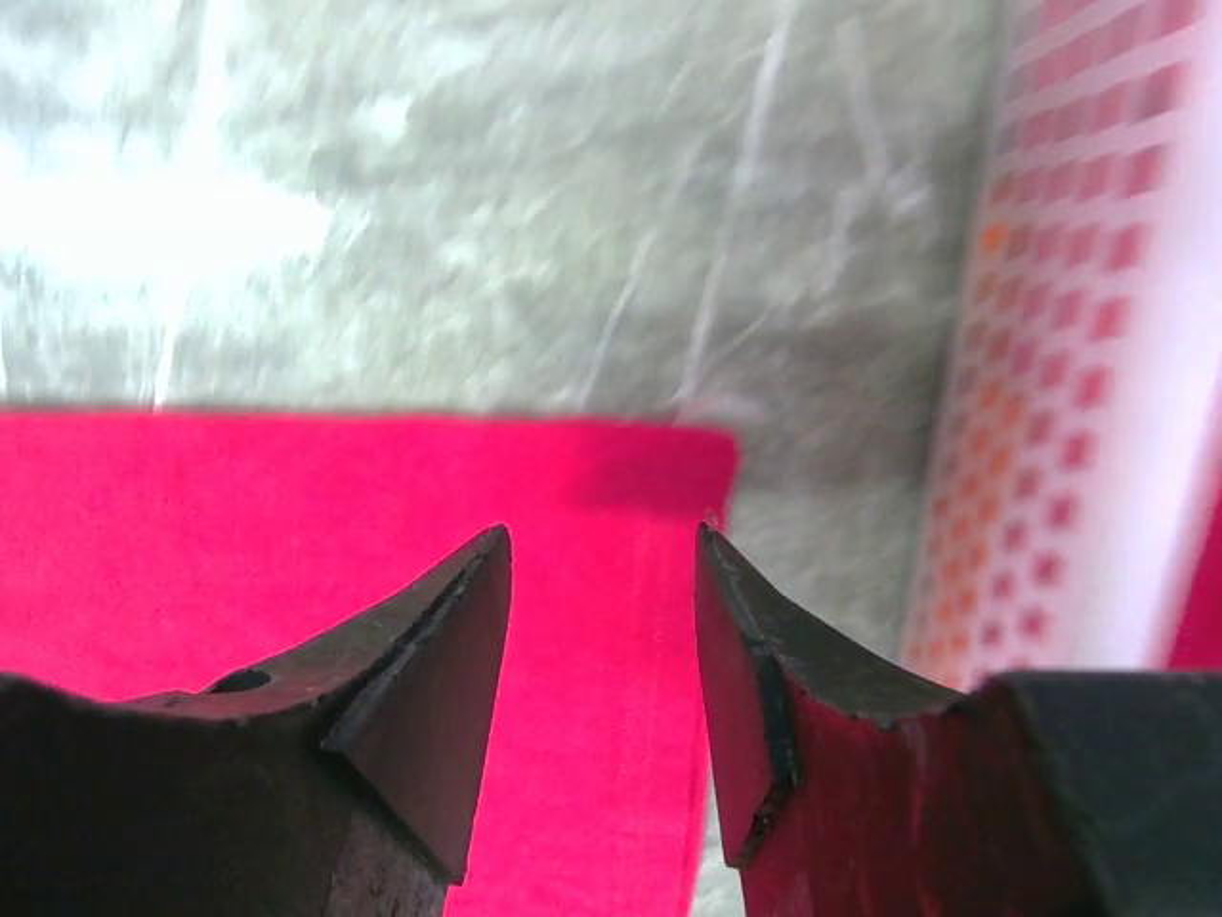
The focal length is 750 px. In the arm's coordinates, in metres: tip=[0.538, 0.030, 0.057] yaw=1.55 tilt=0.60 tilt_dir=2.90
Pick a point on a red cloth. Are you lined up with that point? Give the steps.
Red cloth: pixel (180, 545)
Going straight down, the gripper lands at: (581, 481)
Gap right in the picture: about -0.096 m
Gap up in the picture: about -0.011 m
Picture right, in the arm's axes = (cos(yaw), sin(yaw)) = (cos(1.55), sin(1.55)) = (0.021, 1.000)
Picture up, in the arm's axes = (-sin(yaw), cos(yaw)) = (-1.000, 0.021)
Move = gap right * picture right + gap up * picture up = -0.096 * (0.021, 1.000) + (-0.011) * (-1.000, 0.021) = (0.009, -0.096) m
Target = tip + move = (0.538, 0.030) + (0.009, -0.096) = (0.547, -0.066) m
Distance to move = sqrt(0.009^2 + (-0.096)^2) = 0.096 m
Lined up (within 0.02 m)? 0.096 >= 0.02, so no
